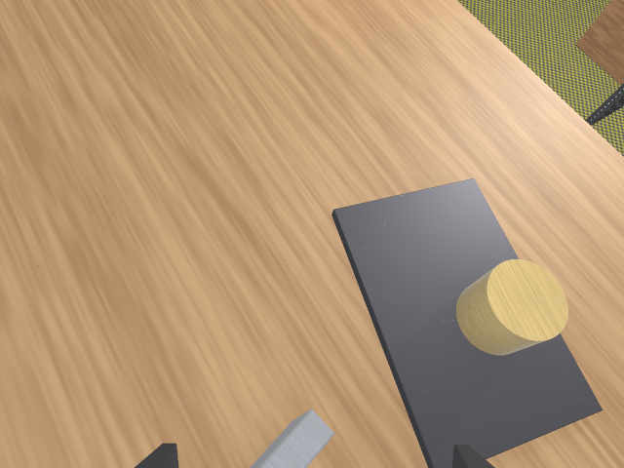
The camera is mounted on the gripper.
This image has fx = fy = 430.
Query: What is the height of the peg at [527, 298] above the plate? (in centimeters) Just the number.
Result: 4.1
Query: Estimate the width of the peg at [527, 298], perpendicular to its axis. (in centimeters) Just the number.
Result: 4.9
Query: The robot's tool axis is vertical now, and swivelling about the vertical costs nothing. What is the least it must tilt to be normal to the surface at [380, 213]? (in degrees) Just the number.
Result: 0
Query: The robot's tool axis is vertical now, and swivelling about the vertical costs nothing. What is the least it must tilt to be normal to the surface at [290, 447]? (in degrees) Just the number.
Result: 0
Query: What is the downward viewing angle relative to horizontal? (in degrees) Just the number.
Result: 62
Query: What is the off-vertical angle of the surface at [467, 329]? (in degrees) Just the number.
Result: 1
